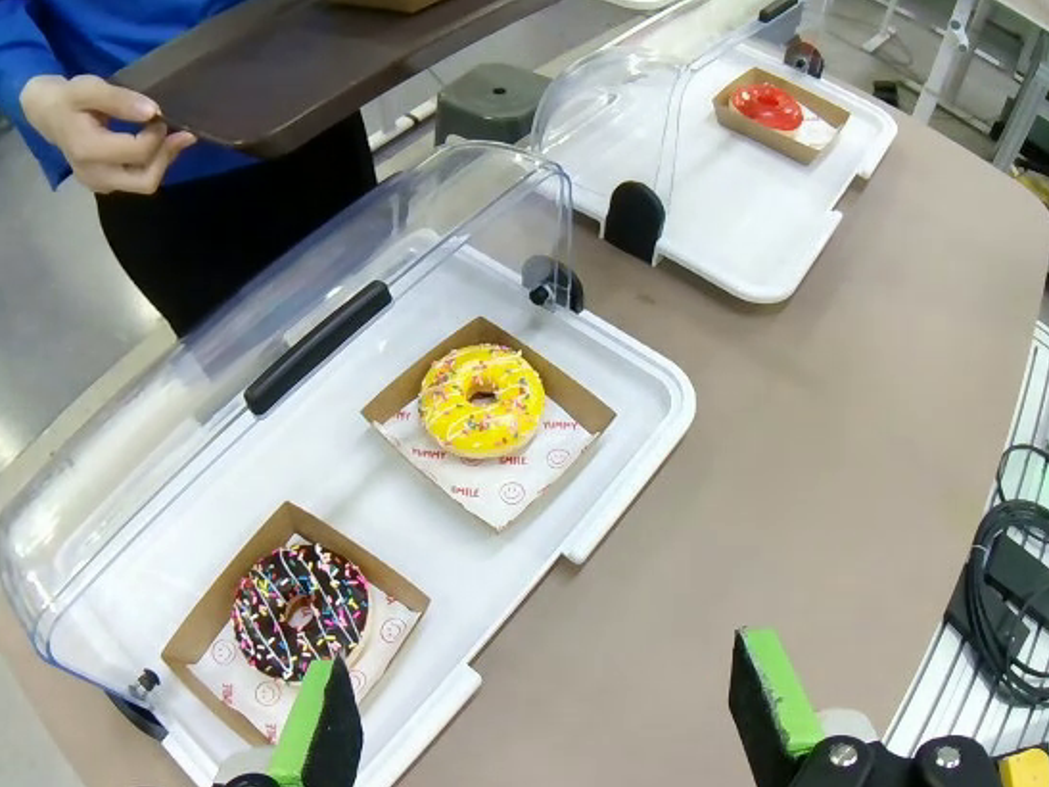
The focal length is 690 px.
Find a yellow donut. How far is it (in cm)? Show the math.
Pixel: (493, 427)
Endpoints: (420, 401), (543, 401)
Span in the image = 543 - 420 = 123 px
True span ~ 9.0 cm
Distance from the camera = focal length * true span / span in the image = 690 * 9.0 / 123 = 50.5 cm
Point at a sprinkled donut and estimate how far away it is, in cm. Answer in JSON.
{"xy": [302, 599], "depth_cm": 42.1}
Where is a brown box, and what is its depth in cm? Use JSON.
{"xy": [779, 141], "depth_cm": 70.1}
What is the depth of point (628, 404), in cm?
53.3
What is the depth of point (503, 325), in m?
0.574
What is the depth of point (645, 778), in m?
0.409
